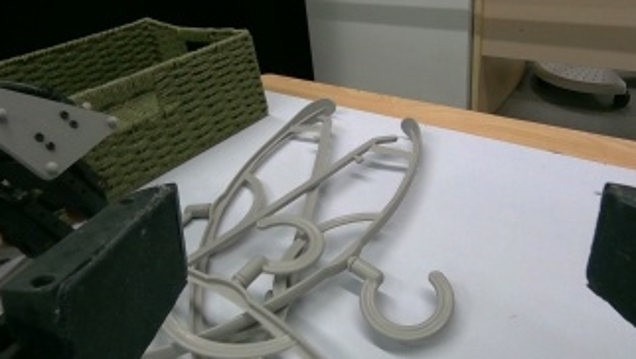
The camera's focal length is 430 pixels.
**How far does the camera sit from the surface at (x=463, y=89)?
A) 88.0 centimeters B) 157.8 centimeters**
B)

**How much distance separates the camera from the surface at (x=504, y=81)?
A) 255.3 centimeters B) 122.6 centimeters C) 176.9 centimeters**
C)

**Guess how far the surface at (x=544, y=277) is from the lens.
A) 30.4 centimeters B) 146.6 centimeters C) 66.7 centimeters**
A)

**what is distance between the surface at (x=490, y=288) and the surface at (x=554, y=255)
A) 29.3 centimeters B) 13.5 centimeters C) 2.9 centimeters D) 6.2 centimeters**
D)

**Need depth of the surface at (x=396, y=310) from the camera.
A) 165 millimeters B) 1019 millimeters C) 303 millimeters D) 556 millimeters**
C)

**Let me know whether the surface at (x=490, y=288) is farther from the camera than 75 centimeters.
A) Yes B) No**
B)

